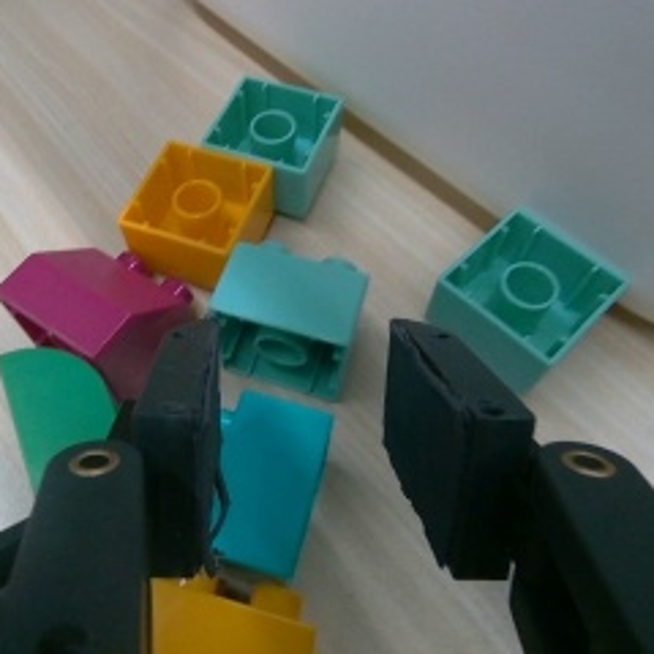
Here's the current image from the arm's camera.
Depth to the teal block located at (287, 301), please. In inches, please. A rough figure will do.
5 inches
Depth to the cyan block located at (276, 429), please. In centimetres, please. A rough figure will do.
11 centimetres
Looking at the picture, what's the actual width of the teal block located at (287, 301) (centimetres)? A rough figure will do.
3 centimetres
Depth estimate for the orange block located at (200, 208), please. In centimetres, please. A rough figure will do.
16 centimetres
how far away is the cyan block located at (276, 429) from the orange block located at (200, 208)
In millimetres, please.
73 millimetres
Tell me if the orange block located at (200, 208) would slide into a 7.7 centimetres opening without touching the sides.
yes
